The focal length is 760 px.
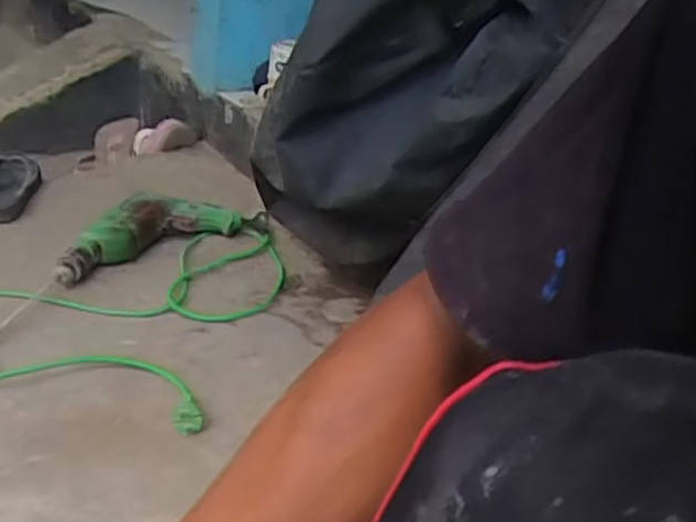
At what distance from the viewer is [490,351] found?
0.336 meters

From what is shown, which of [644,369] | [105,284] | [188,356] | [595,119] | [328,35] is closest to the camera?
[644,369]

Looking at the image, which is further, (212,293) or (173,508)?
(212,293)

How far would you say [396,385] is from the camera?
351 mm

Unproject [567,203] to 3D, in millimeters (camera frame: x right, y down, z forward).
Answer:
(84, -22, 300)

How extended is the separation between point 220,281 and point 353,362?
2.406 ft

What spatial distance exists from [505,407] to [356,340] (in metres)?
0.183

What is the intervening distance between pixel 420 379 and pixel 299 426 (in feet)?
0.196

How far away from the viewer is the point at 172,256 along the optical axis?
1115 mm

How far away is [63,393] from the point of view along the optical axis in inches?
32.25

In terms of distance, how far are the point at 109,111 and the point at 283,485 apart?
1.690m

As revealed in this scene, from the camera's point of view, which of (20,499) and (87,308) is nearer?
(20,499)

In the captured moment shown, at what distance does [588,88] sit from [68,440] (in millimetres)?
645

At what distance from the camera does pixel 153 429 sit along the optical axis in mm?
791

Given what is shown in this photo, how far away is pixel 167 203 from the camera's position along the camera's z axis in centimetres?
111.4

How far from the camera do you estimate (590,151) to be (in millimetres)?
290

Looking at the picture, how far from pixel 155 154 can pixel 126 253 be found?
374 mm

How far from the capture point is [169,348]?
904mm

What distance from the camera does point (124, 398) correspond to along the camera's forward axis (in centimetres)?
82.7

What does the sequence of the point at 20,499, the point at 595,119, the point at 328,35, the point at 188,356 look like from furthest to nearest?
the point at 188,356 > the point at 328,35 > the point at 20,499 > the point at 595,119

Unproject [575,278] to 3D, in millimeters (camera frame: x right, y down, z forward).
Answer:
(87, 7, 301)

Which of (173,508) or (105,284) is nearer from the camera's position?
(173,508)

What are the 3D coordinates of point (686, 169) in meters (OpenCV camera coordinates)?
(0.111, -0.030, 0.261)
